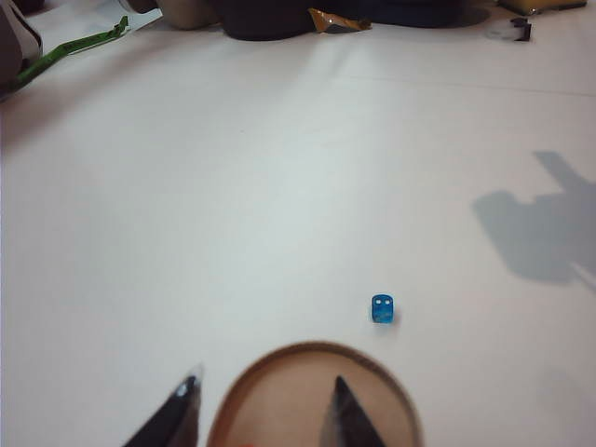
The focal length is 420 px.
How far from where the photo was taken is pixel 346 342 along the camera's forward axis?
9.03 inches

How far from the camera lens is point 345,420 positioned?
8.2 centimetres

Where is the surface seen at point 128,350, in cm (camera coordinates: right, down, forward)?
(-9.8, 7.0, 23.5)

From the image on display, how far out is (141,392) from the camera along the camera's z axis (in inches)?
8.50

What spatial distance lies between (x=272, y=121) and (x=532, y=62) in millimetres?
308

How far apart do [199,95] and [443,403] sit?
0.405m

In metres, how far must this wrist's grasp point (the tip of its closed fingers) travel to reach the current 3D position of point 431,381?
0.141

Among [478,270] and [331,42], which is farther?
[331,42]

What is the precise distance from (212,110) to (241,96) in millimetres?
41

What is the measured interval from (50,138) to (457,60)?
452mm

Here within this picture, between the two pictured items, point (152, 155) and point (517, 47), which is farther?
point (517, 47)

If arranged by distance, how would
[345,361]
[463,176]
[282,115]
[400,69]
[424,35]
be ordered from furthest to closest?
[424,35] > [400,69] > [282,115] > [463,176] > [345,361]

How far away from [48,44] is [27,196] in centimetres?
43.3

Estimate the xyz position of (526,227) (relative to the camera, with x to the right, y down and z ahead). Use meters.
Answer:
(0.148, 0.002, 0.286)

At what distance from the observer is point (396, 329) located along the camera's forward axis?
0.233 metres

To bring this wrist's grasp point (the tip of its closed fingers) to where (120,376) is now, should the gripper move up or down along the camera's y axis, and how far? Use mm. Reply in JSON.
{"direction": "down", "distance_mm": 42}

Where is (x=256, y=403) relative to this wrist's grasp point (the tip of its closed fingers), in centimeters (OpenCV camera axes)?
(-0.4, 0.9, 1.6)

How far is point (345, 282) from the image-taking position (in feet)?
0.855

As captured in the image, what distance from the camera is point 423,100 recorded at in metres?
0.434

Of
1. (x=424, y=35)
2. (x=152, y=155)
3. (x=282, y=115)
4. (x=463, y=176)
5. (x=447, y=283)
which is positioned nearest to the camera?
(x=447, y=283)

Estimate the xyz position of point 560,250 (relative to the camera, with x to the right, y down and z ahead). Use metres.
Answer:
(0.160, 0.016, 0.268)

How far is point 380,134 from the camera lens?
1.275 feet

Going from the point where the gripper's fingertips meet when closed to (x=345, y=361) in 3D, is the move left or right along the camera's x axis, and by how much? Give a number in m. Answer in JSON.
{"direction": "right", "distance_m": 0.020}

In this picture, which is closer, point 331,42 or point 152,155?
point 152,155

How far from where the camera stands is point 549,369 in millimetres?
210

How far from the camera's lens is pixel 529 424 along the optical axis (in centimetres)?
19.2

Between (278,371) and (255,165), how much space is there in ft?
0.871
